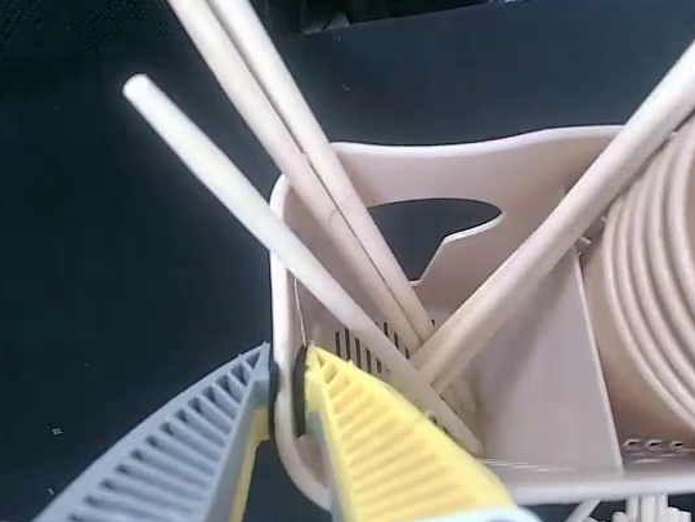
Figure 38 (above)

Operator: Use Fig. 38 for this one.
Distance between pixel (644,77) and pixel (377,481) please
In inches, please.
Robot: Approximately 12.0 inches
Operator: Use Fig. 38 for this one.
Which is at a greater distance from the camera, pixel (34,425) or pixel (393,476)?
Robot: Pixel (34,425)
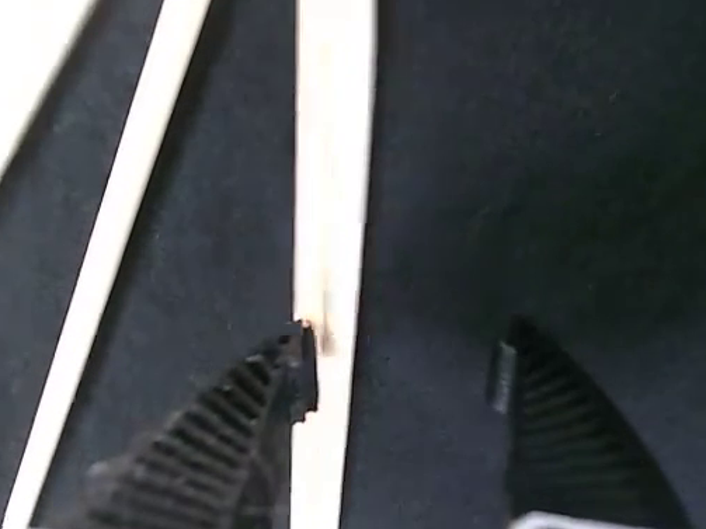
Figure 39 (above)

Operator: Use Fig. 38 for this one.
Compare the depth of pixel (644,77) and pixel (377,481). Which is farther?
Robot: Pixel (644,77)
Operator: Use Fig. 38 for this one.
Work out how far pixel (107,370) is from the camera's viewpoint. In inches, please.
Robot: Approximately 10.7 inches
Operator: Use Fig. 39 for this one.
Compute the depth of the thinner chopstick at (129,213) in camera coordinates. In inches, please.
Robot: Approximately 4.7 inches
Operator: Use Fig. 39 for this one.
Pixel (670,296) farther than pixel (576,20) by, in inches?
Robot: Approximately 0.8 inches
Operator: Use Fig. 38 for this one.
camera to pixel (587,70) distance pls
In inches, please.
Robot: Approximately 12.5 inches
